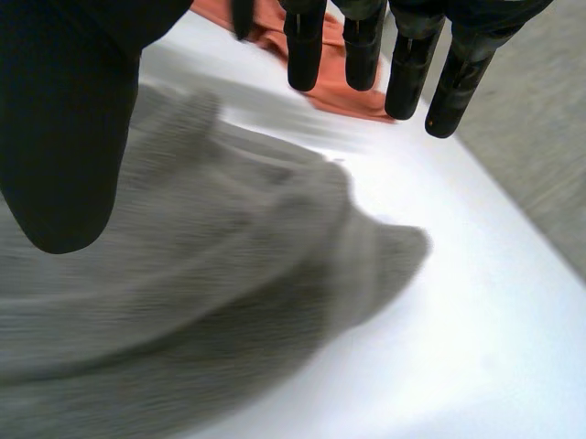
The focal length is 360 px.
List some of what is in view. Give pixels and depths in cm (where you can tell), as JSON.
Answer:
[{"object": "orange cloth", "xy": [339, 77]}, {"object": "towel", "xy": [184, 303], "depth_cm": 23.1}]

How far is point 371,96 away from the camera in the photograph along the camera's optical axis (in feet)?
1.76

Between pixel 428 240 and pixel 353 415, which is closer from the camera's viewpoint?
pixel 353 415

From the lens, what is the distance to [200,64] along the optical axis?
1.442ft

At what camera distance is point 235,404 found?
20.5 cm

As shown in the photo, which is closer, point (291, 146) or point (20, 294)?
point (20, 294)

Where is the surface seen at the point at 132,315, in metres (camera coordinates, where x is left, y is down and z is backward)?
(0.093, 0.058, -0.212)

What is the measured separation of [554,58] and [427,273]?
1.606ft

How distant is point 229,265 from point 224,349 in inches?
2.47

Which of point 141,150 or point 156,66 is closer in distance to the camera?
point 141,150

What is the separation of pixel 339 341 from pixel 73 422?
169 mm

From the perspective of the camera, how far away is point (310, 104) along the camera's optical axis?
1.642 feet

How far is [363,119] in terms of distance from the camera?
1.811 ft

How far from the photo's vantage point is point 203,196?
29.9 centimetres

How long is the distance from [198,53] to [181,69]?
0.180ft

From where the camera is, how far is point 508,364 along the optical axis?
0.34 meters

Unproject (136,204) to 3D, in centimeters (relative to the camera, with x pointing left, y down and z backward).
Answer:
(11.3, -0.9, -26.5)

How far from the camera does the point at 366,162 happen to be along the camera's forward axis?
0.47 metres
